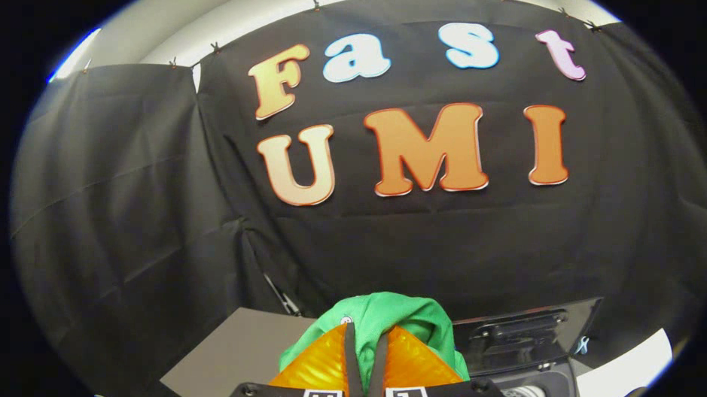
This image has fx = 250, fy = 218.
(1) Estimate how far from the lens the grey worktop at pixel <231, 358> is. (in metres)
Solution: 0.324 m.
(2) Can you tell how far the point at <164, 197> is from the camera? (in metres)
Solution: 0.779 m.
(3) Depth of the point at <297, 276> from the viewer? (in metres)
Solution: 1.152 m.
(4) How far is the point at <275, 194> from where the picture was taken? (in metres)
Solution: 1.008 m.
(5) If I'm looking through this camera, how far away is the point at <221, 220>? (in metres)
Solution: 1.012 m.
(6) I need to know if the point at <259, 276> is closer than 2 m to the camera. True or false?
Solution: True.
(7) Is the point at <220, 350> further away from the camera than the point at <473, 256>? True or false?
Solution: False.
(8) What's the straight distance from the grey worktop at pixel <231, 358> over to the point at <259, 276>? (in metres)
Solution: 0.836 m.
